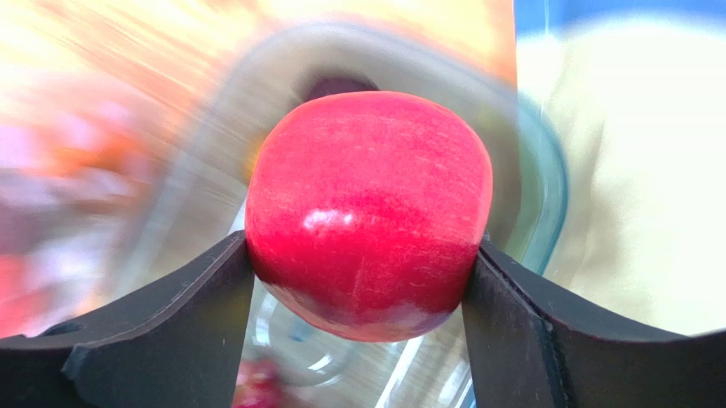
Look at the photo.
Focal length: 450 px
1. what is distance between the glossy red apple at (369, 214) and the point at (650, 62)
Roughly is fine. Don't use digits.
nine inches
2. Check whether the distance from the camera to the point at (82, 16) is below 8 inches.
nope
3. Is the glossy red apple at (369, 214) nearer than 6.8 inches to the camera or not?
yep
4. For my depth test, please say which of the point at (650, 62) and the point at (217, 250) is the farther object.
the point at (650, 62)
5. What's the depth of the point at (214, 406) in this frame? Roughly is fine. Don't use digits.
four inches
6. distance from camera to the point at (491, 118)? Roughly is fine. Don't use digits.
thirteen inches
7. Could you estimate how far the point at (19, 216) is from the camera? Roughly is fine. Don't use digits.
fifteen inches
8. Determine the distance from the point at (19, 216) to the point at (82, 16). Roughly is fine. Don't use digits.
eight inches
